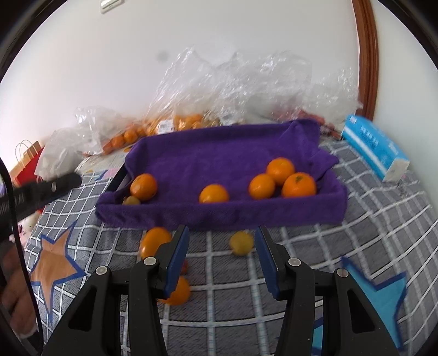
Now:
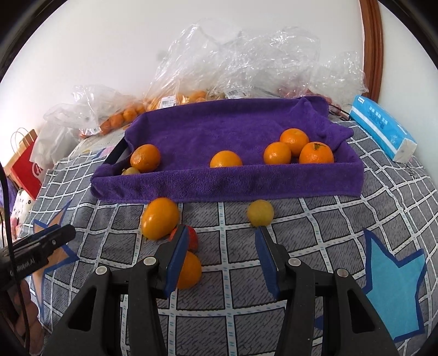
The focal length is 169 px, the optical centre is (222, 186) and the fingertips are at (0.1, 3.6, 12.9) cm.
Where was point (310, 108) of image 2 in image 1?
[301, 133]
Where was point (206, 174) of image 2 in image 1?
[196, 207]
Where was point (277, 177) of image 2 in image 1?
[258, 210]
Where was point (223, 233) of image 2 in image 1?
[209, 259]
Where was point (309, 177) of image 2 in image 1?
[290, 209]
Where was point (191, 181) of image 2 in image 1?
[183, 213]
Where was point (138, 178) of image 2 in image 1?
[137, 208]
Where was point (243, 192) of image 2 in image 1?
[228, 223]
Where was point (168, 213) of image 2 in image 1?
[163, 239]
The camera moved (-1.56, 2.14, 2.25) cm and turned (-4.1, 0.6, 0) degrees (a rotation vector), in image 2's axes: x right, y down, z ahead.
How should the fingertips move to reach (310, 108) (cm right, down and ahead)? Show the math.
In image 1: (301, 133)
Lens distortion: too large to triangulate
Estimated depth ≈ 24.3 cm
Right of the camera ≈ 15.5 cm
Down from the camera ≈ -13.6 cm
From the fingertips = (right, down, depth) - fingertips = (15.5, -13.6, 24.3) - (0.1, 3.6, 12.9) = (15.4, -17.2, 11.4) cm
If I closed now, would that point be between the fingertips? no
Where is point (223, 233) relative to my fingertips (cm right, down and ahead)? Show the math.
In image 1: (209, 259)
Lens distortion: small
Corrected for the turn = (209, 259) rotated by (4.1, -0.6, 0) degrees = (208, 245)
Shift in x = 208 - 223 = -15 px
Pixels from centre = 208 - 222 = -14 px
Depth = (focal length × move right - pixels from centre × move ahead) / shift = (169 × (-1.56) - (-14) × 2.25) / (-15) = (-263.64 - (-31.5)) / (-15) = -232.14 / (-15) = 15.5 cm
Right of the camera = (x - centre x) × depth / focal length = (223 - 222) × 15.5 / 169 = 0.1 cm
Down from the camera = (y - centre y) × depth / focal length = (233 - 186) × 15.5 / 169 = 4.3 cm
From the fingertips = (right, down, depth) - fingertips = (0.1, 4.3, 15.5) - (0.1, 3.6, 12.9) = (0.0, 0.7, 2.6) cm
If I closed now, would that point be between the fingertips? no
